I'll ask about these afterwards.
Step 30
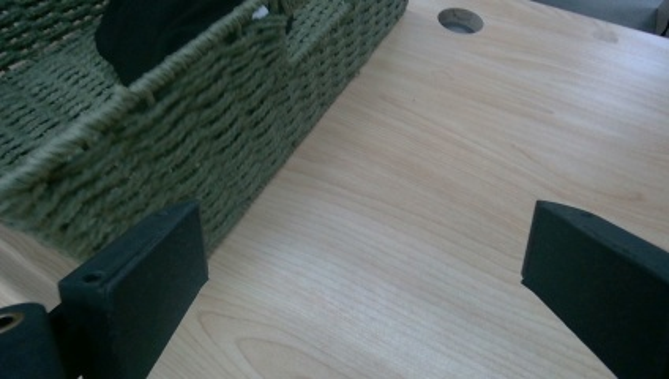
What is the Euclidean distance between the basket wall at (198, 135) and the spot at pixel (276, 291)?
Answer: I'd say 10.4 centimeters.
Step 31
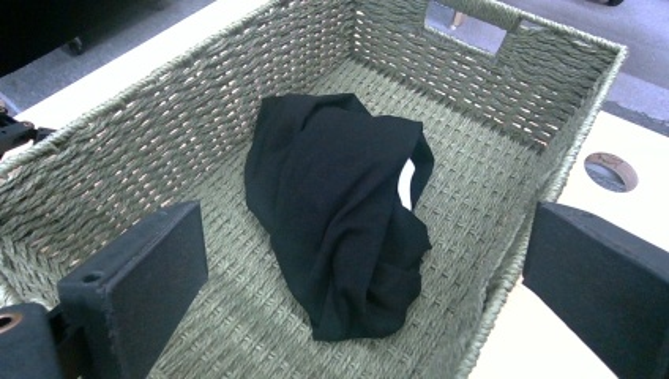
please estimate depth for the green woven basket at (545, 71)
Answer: Close to 30.3 centimeters.
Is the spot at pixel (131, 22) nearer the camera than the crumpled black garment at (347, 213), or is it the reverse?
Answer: Closer: the crumpled black garment at (347, 213)
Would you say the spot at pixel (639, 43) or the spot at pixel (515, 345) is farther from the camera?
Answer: The spot at pixel (639, 43) lies farther out.
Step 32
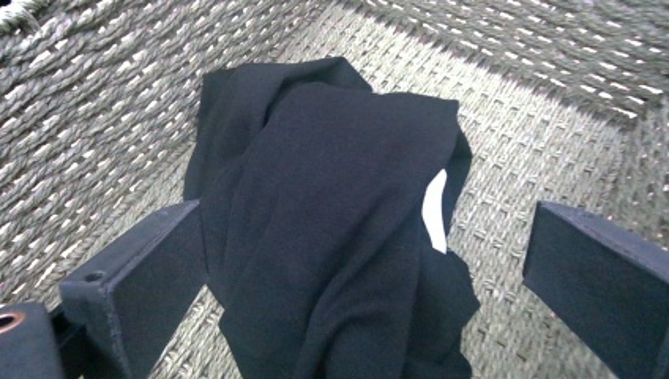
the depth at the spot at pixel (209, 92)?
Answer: It's roughly 21.9 centimeters from the lens.
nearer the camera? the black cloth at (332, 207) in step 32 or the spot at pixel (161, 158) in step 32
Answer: The closer one is the black cloth at (332, 207) in step 32.
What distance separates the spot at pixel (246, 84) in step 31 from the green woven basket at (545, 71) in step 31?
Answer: 26.7 centimeters or so.
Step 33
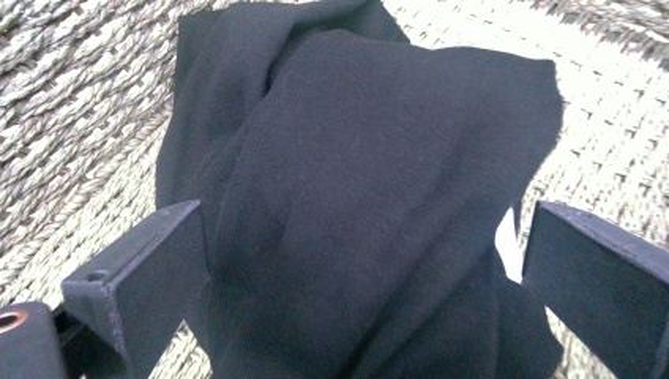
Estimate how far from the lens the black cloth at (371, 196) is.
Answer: The camera is 9.6 centimeters from the black cloth at (371, 196).
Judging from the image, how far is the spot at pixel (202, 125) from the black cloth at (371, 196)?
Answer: I get 8.8 centimeters.
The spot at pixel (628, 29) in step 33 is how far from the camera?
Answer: 18.7 centimeters or so.
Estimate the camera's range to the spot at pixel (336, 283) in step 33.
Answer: The spot at pixel (336, 283) in step 33 sits about 9.0 centimeters away.
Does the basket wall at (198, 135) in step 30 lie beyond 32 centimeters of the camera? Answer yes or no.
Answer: No.
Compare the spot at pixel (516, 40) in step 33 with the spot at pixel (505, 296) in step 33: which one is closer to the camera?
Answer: Closer: the spot at pixel (505, 296) in step 33
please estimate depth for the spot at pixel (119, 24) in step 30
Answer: Around 26.1 centimeters.
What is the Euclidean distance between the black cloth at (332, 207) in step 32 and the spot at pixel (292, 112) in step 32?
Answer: roughly 6.2 centimeters
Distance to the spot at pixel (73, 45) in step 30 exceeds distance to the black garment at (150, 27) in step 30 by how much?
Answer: Around 7.4 centimeters, I think.
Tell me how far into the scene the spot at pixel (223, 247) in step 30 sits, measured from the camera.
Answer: 22.3 centimeters, roughly.
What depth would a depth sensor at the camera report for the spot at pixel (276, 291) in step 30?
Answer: It's roughly 20.9 centimeters from the lens.
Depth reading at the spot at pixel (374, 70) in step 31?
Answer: 41.4 centimeters from the camera.
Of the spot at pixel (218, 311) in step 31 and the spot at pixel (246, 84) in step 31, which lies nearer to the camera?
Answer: The spot at pixel (218, 311) in step 31 is nearer the lens.
